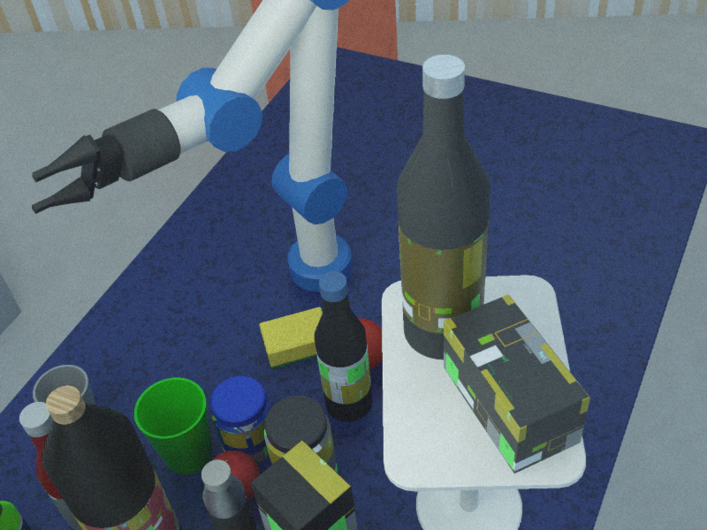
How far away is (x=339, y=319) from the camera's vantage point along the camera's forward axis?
3.200 ft

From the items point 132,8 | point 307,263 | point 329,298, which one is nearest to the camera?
point 329,298

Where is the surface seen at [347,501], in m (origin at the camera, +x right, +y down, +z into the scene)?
(-0.005, 0.224, 0.835)

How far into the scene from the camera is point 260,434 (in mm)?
1029

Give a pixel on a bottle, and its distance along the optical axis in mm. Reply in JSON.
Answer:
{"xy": [102, 467], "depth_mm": 800}

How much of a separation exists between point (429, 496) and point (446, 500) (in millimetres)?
21

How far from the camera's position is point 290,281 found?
1268 millimetres

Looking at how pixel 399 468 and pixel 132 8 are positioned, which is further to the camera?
pixel 132 8

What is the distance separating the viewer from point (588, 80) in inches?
119.87

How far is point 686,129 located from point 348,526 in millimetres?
917

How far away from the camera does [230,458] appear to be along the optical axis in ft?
3.32

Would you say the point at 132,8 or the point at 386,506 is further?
the point at 132,8

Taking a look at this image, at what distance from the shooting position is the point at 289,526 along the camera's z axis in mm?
810

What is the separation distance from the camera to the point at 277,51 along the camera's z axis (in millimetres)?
970

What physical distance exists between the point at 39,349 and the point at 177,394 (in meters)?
1.50

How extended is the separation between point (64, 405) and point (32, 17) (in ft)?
10.13

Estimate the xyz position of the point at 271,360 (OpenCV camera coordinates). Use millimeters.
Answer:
(-106, 125, 1149)

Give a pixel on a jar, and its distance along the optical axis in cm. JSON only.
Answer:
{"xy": [241, 416], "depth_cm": 100.3}

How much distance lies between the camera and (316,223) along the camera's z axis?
1.15 meters
